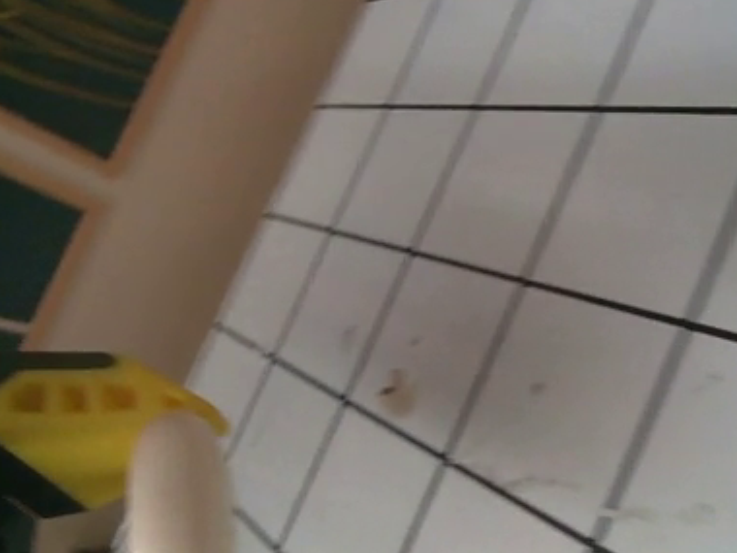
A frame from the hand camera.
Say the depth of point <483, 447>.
37.0 cm
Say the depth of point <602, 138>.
39.2 cm
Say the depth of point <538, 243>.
39.8 cm
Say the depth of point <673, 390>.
30.5 cm
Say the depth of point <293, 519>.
46.2 cm
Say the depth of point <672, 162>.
35.2 cm
